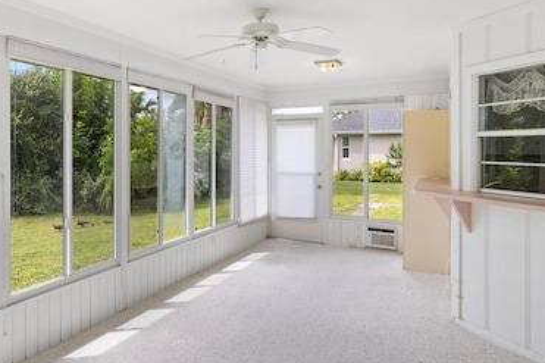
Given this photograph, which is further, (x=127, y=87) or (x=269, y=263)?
(x=269, y=263)

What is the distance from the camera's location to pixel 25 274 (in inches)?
117

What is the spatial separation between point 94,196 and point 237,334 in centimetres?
166

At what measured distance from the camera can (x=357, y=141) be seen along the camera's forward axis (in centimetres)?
669

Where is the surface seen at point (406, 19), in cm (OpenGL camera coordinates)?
(102, 128, -362)

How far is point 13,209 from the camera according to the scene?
283 centimetres

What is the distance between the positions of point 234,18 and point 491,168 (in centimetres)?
230

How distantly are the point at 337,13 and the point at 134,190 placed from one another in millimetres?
2382

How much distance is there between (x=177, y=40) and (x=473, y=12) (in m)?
2.37

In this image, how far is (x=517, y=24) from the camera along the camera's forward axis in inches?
133

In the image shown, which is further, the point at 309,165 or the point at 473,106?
the point at 309,165

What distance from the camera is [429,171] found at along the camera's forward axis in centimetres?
567

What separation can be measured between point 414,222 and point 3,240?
460 cm

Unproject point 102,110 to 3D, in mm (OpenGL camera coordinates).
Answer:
(-1499, 619, -3630)

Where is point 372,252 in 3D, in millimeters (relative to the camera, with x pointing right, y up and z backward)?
(1357, -986, -6564)

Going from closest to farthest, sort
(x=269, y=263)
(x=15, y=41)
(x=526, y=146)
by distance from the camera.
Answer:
1. (x=15, y=41)
2. (x=526, y=146)
3. (x=269, y=263)

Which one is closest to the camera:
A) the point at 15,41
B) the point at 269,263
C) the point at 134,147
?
the point at 15,41

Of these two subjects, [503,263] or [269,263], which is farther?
[269,263]

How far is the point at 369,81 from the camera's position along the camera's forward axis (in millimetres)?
6560

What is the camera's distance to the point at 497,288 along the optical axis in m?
3.60

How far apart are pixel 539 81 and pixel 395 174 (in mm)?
3509

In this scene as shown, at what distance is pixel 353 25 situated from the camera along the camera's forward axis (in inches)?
146

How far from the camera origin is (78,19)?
3.14 meters
